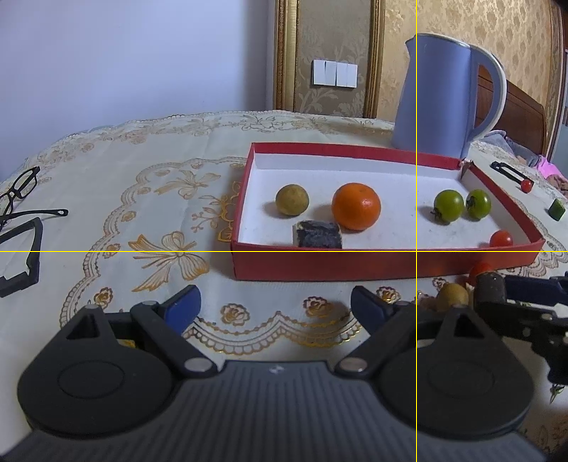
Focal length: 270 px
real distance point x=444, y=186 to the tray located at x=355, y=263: 0.237 meters.
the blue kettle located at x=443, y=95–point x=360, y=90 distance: 0.587 meters.
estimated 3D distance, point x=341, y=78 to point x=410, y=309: 0.899 meters.
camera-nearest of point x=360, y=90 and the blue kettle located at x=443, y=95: The blue kettle located at x=443, y=95.
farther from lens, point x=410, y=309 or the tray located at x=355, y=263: The tray located at x=355, y=263.
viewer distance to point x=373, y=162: 0.311 meters.
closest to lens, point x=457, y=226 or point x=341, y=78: Point x=457, y=226.
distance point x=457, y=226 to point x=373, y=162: 0.132 meters.
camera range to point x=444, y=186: 0.302 meters.
